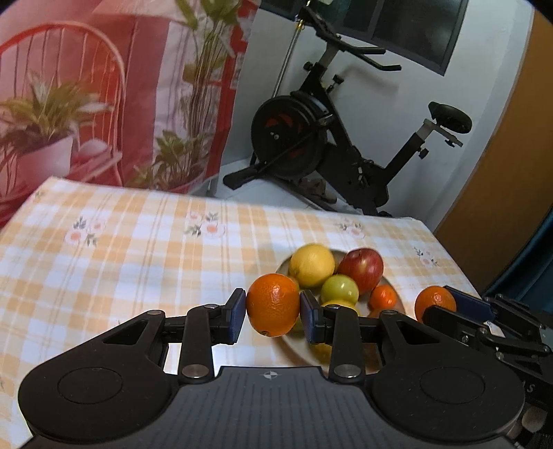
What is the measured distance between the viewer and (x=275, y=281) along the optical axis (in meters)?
0.15

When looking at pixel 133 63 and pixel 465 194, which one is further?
pixel 465 194

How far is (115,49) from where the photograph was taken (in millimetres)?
365

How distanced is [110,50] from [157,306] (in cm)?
51.5

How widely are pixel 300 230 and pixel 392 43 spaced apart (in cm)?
143.6

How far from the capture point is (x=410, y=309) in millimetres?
353

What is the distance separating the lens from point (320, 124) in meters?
1.14

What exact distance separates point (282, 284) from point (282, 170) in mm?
1336

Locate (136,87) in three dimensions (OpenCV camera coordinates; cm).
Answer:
(-32.3, -35.3, 48.5)

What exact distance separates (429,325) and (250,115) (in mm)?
1535

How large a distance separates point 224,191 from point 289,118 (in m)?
0.52

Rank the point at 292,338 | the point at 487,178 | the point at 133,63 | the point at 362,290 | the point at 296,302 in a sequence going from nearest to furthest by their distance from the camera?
the point at 296,302 → the point at 292,338 → the point at 362,290 → the point at 133,63 → the point at 487,178

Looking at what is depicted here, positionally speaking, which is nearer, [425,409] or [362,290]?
[425,409]

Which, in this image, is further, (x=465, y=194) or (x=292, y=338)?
(x=465, y=194)

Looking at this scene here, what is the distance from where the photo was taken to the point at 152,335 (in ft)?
0.25

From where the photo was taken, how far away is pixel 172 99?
24.44 inches

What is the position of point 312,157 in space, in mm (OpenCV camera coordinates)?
(215, -395, 1276)

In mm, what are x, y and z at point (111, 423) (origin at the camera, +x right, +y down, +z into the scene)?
(-34, 40, 36)

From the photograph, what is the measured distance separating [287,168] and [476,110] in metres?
1.11

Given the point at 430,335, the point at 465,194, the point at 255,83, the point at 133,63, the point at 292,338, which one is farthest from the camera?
the point at 255,83

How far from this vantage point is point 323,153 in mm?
1264

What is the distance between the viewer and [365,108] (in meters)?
1.25

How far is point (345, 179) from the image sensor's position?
4.079 ft
